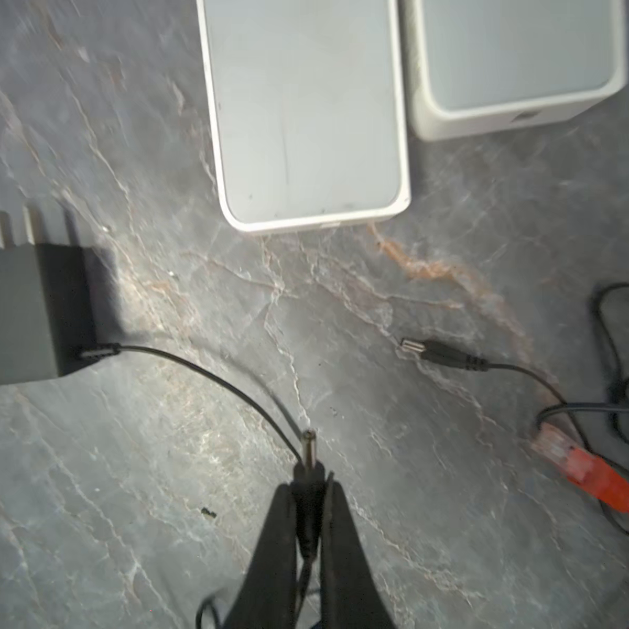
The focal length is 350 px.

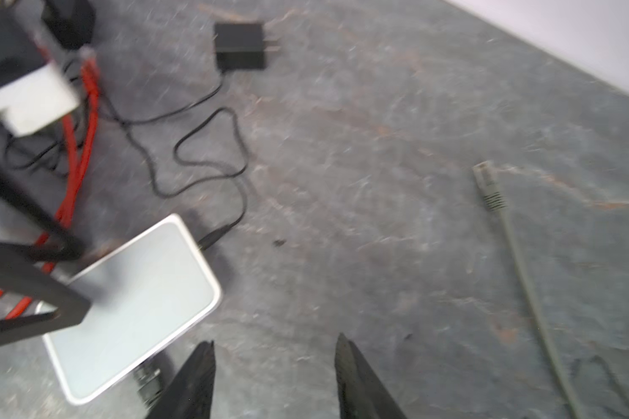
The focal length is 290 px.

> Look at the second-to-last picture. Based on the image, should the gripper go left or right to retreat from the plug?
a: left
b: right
b
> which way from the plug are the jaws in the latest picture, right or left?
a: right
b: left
a
